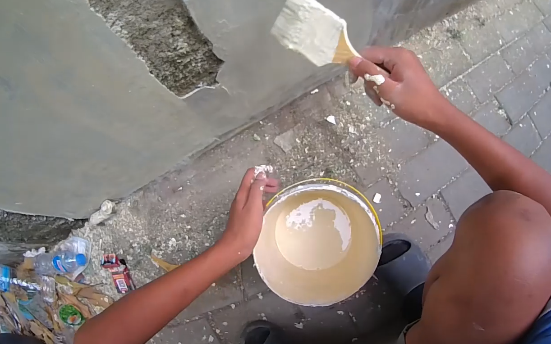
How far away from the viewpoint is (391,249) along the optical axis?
546mm

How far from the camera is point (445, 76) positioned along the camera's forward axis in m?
0.587

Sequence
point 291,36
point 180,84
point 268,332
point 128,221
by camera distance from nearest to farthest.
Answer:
point 291,36 → point 180,84 → point 268,332 → point 128,221

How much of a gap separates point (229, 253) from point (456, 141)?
0.323m

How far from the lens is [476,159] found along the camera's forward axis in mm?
262

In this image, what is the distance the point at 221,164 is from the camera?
0.642 meters

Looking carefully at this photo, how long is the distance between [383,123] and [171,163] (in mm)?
500

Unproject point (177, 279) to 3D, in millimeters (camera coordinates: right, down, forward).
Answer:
(-124, 141, 325)

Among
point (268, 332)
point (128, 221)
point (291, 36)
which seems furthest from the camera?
point (128, 221)

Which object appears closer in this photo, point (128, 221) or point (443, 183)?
point (443, 183)

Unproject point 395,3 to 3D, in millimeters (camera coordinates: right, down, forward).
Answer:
(241, -327, 436)

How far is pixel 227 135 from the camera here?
62.0 cm

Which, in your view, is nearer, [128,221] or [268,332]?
[268,332]

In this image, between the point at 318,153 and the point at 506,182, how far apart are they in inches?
16.56

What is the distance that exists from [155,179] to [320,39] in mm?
524

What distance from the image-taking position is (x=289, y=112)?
25.06 inches

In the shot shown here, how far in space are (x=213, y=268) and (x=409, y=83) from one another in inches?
13.26

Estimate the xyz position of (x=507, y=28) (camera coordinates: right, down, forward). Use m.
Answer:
(0.747, -0.425, 0.559)

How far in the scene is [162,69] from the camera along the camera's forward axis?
1.082 feet

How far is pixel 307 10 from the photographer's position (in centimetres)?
28.1

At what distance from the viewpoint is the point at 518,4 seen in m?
0.547

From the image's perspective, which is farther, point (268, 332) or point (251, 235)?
point (268, 332)

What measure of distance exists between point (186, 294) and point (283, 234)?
0.992 feet
